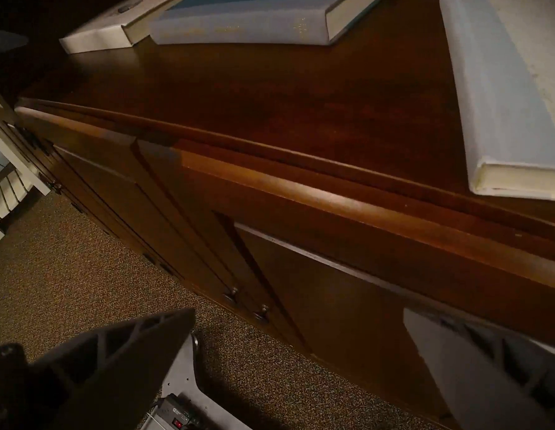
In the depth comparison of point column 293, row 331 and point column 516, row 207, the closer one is point column 516, row 207.
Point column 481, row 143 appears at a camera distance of 11.8 cm.
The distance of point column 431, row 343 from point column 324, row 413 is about 79.3 cm.
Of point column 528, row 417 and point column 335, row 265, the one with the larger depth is point column 335, row 265.
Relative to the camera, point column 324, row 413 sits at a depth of 71.7 cm.
